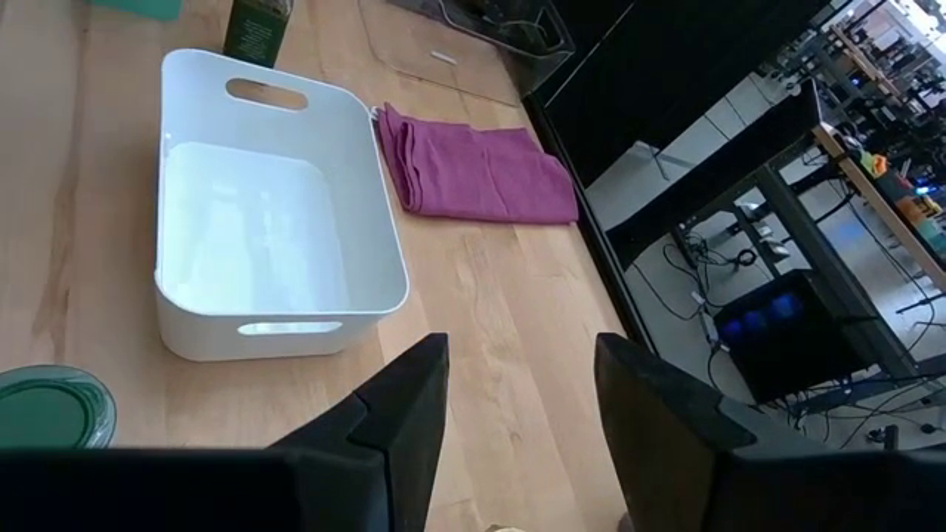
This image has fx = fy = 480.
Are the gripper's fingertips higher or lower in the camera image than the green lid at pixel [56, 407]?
Higher.

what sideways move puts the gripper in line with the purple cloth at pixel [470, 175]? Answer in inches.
0.6 inches left.

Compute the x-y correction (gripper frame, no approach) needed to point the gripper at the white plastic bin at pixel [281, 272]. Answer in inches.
6.0 inches left; 2.8 inches down.

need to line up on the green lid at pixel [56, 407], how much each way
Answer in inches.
6.1 inches left; 1.8 inches down.

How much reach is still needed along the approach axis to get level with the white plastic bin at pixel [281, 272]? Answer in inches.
9.2 inches.

